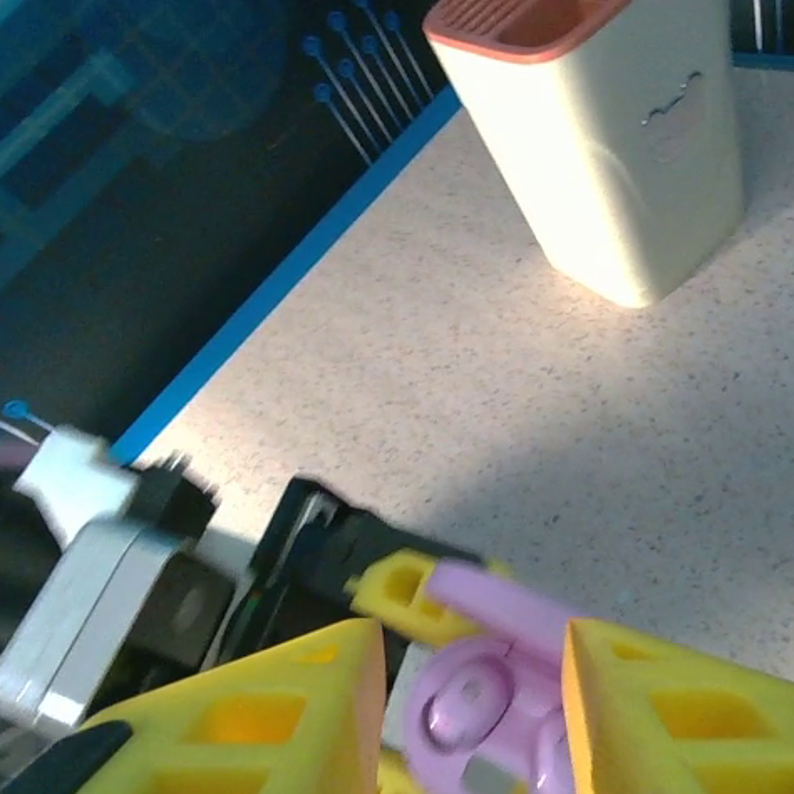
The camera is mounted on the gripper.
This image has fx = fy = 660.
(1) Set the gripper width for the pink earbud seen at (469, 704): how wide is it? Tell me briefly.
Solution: About 1.5 centimetres across.
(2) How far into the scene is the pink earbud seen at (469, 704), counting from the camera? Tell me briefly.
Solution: Depth: 15.4 centimetres.
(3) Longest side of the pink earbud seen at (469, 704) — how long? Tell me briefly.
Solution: About 2.4 centimetres, I think.
